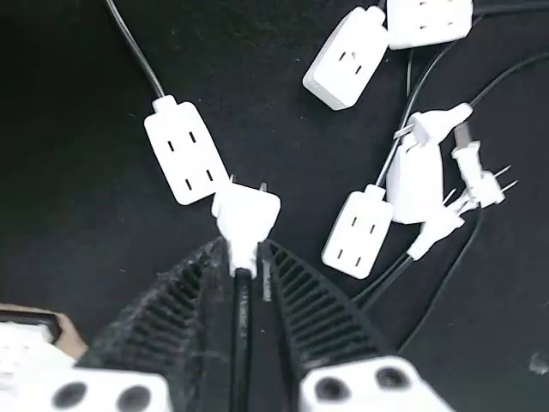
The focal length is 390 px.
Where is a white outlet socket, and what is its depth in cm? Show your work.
Location: (185, 160)
Edges: (161, 98), (206, 196)
Size in the image = sqrt((206 - 161)^2 + (196 - 98)^2) = 108 px
Real size ≈ 5.6 cm
Distance = focal length * real size / size in the image = 390 * 5.6 / 108 = 20.2 cm
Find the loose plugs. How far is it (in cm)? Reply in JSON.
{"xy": [438, 227], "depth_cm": 26.0}
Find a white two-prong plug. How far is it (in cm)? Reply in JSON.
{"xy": [245, 213], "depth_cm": 13.8}
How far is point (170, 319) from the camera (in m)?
0.093
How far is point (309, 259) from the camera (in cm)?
25.5
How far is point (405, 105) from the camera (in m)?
0.249
